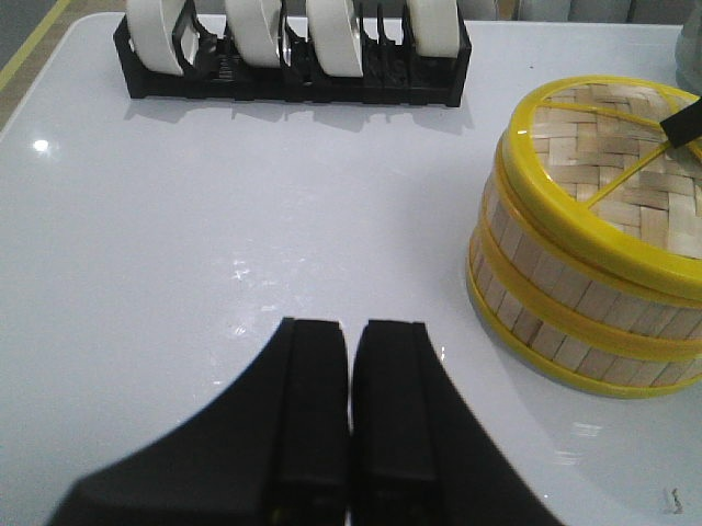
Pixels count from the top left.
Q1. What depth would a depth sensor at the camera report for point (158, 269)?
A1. around 18.7 in

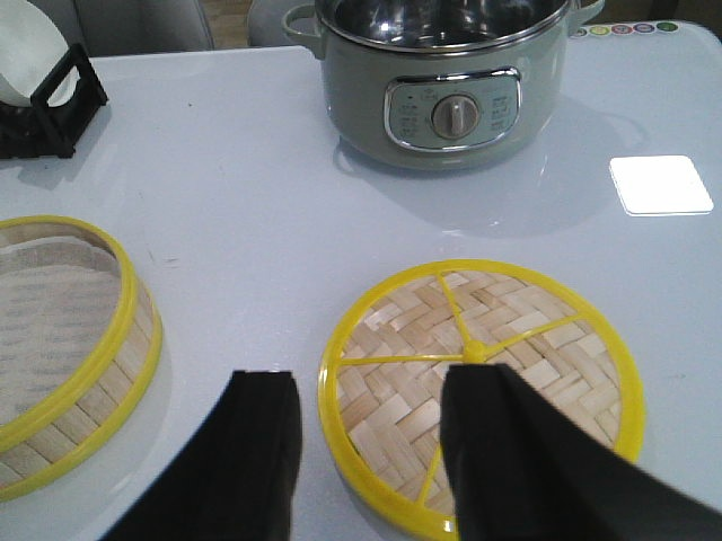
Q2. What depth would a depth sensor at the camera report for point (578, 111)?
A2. around 24.2 in

